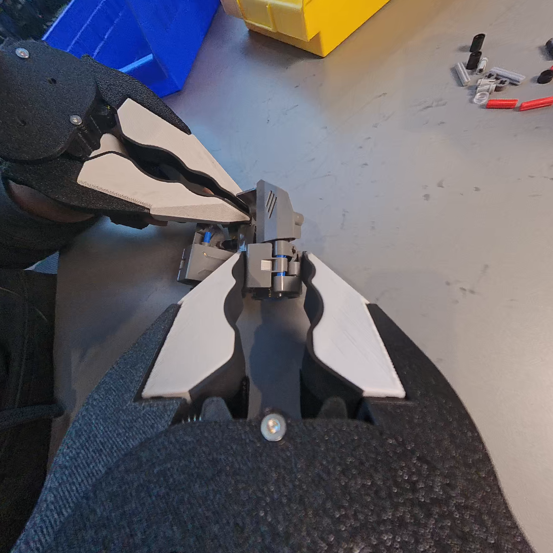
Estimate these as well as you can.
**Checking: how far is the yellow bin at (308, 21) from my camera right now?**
215mm

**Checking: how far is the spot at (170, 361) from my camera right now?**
70mm

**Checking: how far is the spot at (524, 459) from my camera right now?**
100mm

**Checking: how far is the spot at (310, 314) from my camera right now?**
110mm

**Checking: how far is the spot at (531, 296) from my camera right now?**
119mm

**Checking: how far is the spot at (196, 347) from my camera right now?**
74mm

